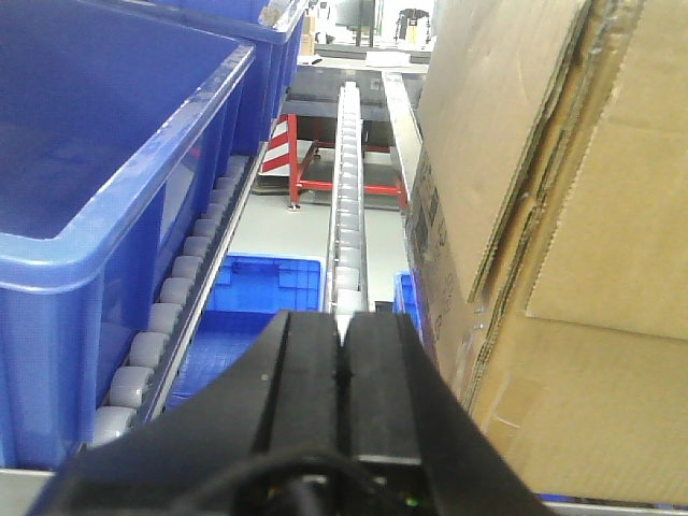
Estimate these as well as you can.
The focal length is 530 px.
Any idea how far the surface at (x=596, y=155) is from the surface at (x=24, y=157)? A rough figure will do.
approx. 22 inches
Depth to the surface at (x=24, y=157), please. A rough figure will do.
approx. 22 inches
I wonder if the surface at (x=155, y=100) is further away from the camera than the surface at (x=596, y=155).
yes
From the camera, how far is the surface at (x=473, y=154)? A rough figure will do.
approx. 12 inches
From where the camera stands, is the surface at (x=407, y=473) or the surface at (x=49, y=255) closer?
the surface at (x=407, y=473)
Find the distance between the surface at (x=481, y=346) and the surface at (x=407, y=473). A rough figure will do.
approx. 8 inches
What's the depth of the surface at (x=481, y=346) in this frame? A rough figure will do.
approx. 10 inches
